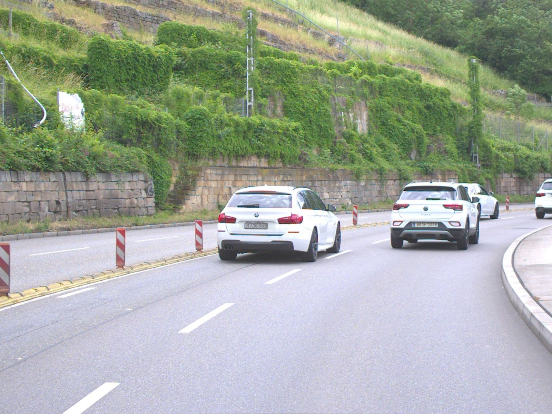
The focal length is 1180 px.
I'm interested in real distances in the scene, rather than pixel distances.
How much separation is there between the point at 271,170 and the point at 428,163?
60.5 ft

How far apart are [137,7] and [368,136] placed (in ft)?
44.8

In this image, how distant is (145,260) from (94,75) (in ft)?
76.1

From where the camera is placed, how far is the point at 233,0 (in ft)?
237

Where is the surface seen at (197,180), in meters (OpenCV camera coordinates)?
(-2.90, -0.96, 43.87)

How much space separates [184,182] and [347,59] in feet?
109

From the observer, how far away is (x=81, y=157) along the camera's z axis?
115 feet

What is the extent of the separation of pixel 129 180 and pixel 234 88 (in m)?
17.7

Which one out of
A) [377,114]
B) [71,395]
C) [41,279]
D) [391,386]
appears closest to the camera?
[71,395]

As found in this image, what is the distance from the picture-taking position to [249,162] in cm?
4869

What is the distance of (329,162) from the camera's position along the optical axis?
56.9m

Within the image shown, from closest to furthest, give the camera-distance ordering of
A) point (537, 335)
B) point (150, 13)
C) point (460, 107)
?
point (537, 335) → point (150, 13) → point (460, 107)

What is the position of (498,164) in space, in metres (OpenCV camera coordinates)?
(13.90, -2.68, 73.95)

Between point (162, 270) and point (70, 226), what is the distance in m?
13.6

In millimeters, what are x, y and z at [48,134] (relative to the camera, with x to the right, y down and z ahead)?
(-6528, -2081, 33913)

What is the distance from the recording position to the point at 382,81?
2578 inches

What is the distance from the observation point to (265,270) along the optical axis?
20735mm

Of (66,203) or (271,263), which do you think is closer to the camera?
(271,263)

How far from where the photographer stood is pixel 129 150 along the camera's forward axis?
38.9m

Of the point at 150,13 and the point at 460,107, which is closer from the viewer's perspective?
the point at 150,13

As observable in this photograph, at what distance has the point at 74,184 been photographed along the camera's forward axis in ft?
114

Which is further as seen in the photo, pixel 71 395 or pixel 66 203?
pixel 66 203

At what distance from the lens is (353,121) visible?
201ft
